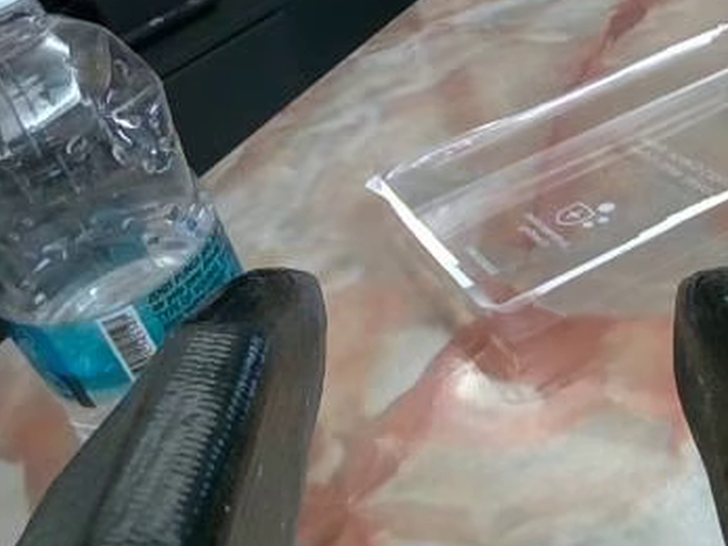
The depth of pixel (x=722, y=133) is 27.5 centimetres.
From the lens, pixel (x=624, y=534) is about 16.8 centimetres away.
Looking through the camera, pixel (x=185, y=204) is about 19.2 centimetres away.
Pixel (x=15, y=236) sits 17.4 centimetres from the camera.
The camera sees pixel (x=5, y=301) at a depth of 18.1 centimetres.
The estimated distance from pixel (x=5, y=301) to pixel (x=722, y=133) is 22.3 centimetres.
